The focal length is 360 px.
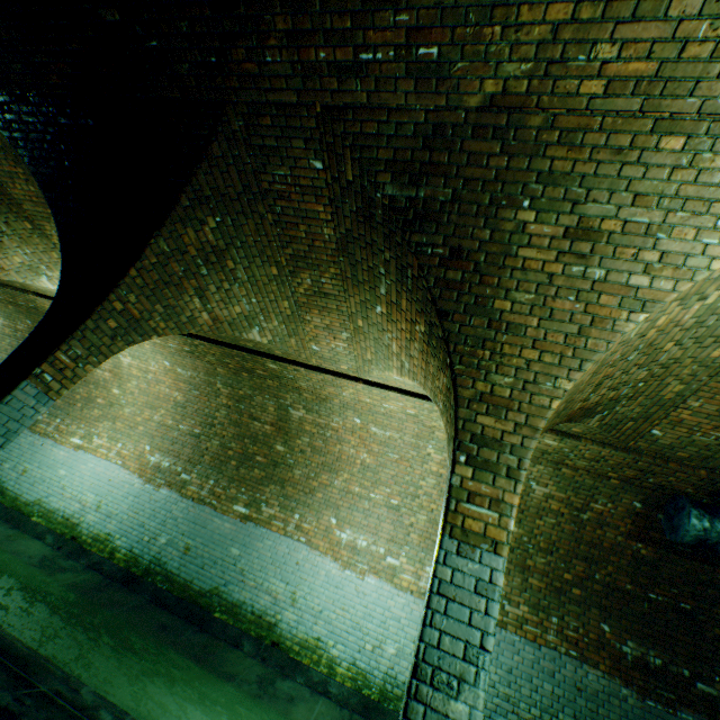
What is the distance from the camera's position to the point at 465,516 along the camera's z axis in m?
2.67

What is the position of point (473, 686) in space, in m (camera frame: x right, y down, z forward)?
(0.67, 1.93, 2.12)

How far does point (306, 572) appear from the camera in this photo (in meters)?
6.96

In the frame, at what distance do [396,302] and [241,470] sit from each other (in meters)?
6.05

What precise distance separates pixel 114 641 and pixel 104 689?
81.8 inches

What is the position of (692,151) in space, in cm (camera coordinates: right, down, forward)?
(225, -142, 244)

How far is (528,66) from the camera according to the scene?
93.1 inches

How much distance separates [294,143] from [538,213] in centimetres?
233

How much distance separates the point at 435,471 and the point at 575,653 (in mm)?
3507

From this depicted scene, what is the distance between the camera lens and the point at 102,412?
951 cm

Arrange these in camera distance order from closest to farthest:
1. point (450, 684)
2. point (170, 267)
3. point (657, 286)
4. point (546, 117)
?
point (450, 684)
point (546, 117)
point (657, 286)
point (170, 267)

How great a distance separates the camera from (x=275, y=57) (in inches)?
113

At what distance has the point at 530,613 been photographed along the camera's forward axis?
625 centimetres

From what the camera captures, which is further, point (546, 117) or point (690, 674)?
point (690, 674)

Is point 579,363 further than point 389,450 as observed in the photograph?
No

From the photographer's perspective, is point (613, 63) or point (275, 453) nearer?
point (613, 63)

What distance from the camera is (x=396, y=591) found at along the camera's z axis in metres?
6.64

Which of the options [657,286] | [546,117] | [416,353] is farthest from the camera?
[416,353]

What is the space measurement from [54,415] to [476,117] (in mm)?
11938

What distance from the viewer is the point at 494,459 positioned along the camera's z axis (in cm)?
287

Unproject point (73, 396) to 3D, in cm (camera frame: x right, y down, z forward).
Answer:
(-785, 100, 987)

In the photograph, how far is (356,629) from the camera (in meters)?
6.36

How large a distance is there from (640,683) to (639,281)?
6.68 meters
